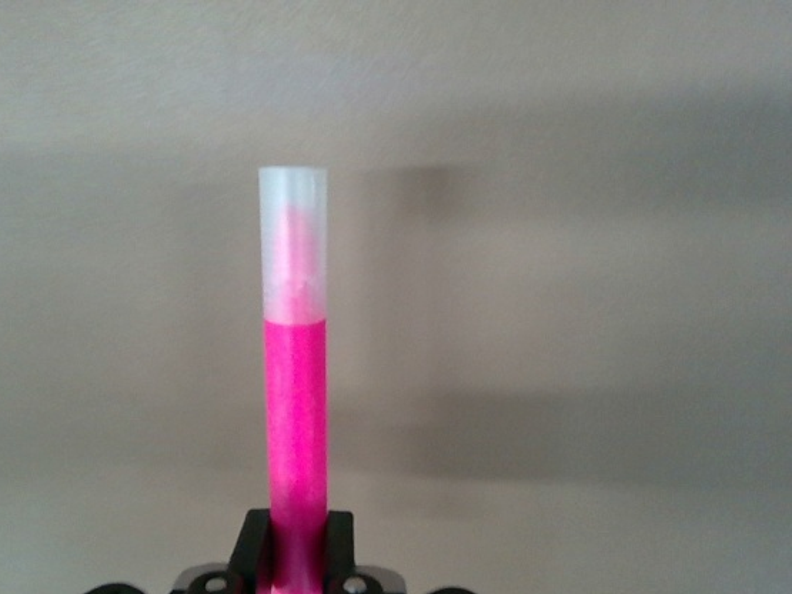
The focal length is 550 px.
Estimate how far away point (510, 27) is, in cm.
14.7
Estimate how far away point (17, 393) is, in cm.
23.1
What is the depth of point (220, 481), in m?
0.229
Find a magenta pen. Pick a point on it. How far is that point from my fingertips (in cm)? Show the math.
Where the fingertips would meet: at (302, 546), depth: about 16.4 cm
Magenta pen: at (293, 192), depth: about 11.8 cm
Forward = object depth - fingertip depth = 11.8 - 16.4 = -4.6 cm
Right of the fingertips: about 0.1 cm
Down from the fingertips: about -9.2 cm
Distance = sqrt(forward^2 + right^2 + down^2) = sqrt((-4.6)^2 + 0.1^2 + (-9.2)^2) = 10.3 cm
